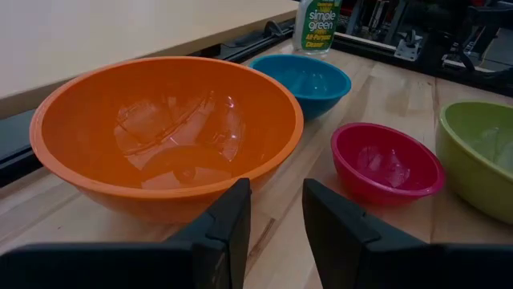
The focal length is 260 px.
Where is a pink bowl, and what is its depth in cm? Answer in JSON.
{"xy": [389, 168], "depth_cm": 30.8}
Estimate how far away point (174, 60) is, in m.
0.29
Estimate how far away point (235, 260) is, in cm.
6.7
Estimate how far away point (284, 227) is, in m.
0.25
